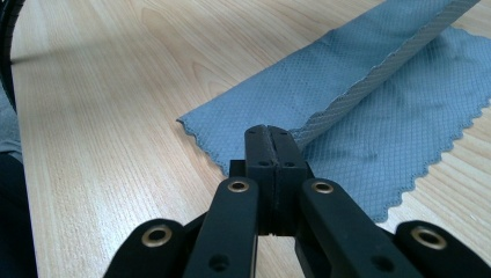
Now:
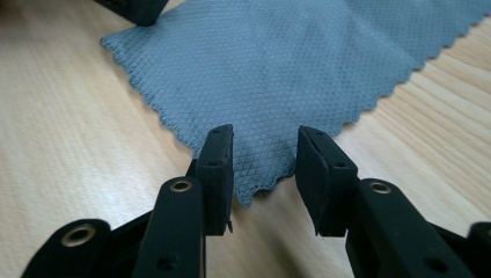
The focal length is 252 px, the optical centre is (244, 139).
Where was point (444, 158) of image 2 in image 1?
[473, 228]
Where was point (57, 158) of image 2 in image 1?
[133, 213]
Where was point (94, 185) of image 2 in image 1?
hidden
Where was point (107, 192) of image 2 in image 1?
hidden
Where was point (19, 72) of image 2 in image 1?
[104, 140]
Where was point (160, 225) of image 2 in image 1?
on the gripper
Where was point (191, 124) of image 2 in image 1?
hidden
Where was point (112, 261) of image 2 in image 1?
on the gripper
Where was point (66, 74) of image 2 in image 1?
[140, 142]
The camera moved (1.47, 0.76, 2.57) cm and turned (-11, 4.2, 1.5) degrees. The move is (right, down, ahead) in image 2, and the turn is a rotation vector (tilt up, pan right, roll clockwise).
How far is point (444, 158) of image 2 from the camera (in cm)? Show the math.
Same point in image 1: (473, 228)
Lens distortion: small
Corrected for the turn = (473, 228) rotated by (11, -4.2, -1.5) degrees = (434, 168)
Disparity in x = 434 − 444 = -10 px
Pixels from centre = 434 − 244 = 190 px
Depth = (focal length × move right − pixels from centre × move ahead) / disparity = (252 × 1.47 − 190 × 2.57) / (-10) = (370.44 − 488.3) / (-10) = -117.86 / (-10) = 11.8 cm
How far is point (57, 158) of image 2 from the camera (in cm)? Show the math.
Same point in image 1: (133, 213)
Lens distortion: small
Corrected for the turn = (133, 213) rotated by (11, -4.2, -1.5) degrees = (116, 167)
Disparity in x = 116 − 57 = 59 px
Pixels from centre = 116 − 244 = -128 px
Depth = (focal length × move right − pixels from centre × move ahead) / disparity = (252 × 1.47 − (-128) × 2.57) / 59 = (370.44 − (-328.96)) / 59 = 699.4 / 59 = 11.9 cm
